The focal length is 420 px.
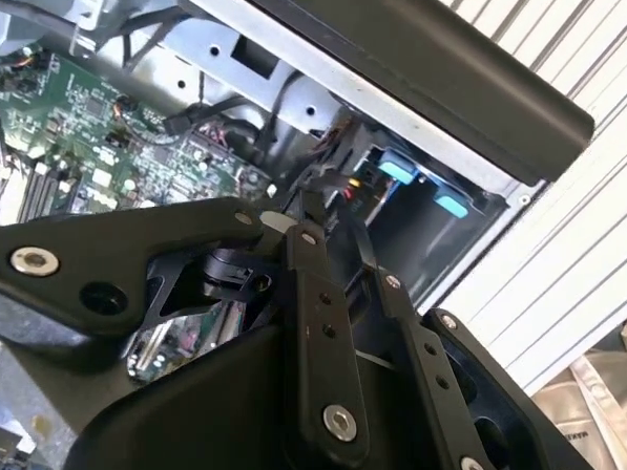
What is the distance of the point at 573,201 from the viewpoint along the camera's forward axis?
1.200 feet

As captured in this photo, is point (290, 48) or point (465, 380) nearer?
point (465, 380)

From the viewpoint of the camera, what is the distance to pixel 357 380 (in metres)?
0.07

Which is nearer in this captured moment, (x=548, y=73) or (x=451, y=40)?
(x=451, y=40)

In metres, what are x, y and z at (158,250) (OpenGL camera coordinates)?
(-0.032, -0.003, -0.085)

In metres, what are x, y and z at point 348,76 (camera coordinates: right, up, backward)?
(0.014, 0.063, -0.164)

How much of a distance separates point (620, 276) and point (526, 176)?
309 millimetres

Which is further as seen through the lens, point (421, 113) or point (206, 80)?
point (206, 80)

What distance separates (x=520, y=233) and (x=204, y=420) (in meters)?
0.38

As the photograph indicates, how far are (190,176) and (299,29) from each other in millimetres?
208

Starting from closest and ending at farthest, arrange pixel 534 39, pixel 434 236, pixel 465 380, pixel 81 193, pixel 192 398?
pixel 192 398, pixel 465 380, pixel 434 236, pixel 534 39, pixel 81 193

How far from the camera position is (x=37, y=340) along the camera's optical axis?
6.2 centimetres

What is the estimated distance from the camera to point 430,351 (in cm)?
9.2

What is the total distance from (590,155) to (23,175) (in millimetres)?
473

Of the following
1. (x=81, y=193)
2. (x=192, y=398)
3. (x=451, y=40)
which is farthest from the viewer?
(x=81, y=193)

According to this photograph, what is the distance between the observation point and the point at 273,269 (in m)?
0.11

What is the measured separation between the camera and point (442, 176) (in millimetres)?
195

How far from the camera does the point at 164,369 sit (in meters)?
0.43

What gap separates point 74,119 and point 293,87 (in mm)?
196

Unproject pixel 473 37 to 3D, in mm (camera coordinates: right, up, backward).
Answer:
(62, 77, -162)

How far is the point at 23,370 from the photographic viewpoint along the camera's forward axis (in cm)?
6.1

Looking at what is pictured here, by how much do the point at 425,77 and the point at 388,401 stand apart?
0.422 feet

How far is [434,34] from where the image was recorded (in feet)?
0.52
